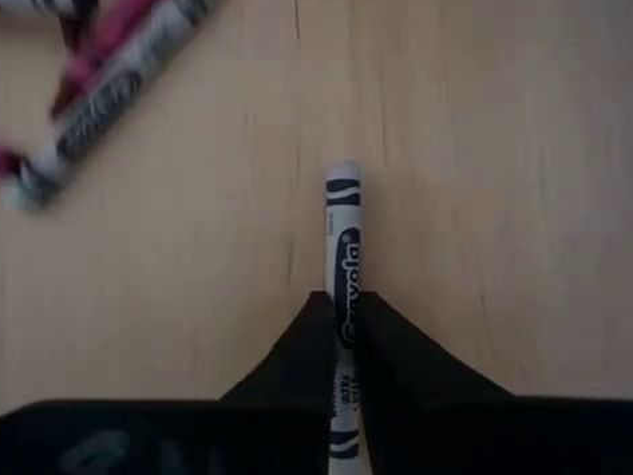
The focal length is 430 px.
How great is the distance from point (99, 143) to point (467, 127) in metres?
0.096

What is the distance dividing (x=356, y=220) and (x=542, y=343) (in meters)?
0.058

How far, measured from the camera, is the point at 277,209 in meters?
0.111

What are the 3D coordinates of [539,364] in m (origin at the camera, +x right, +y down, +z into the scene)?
(0.057, 0.032, 0.111)

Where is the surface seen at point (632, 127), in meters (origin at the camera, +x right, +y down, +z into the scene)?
(0.082, -0.029, 0.115)

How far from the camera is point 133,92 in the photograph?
0.111m

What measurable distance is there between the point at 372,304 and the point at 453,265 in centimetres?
2.7

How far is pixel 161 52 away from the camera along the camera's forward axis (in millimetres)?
112

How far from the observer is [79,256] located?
0.357 ft

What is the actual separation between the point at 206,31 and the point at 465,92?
0.228ft

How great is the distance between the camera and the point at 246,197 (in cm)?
11.1

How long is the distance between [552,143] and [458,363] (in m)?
0.073

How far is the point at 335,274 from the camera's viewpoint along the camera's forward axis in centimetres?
10.2

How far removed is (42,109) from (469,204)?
0.373ft

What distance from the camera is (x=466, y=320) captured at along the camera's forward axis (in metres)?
0.111

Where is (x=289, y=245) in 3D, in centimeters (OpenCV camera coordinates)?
(-0.7, 0.2, 11.1)

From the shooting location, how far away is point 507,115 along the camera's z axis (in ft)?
0.373

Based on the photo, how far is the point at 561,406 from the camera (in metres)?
0.036
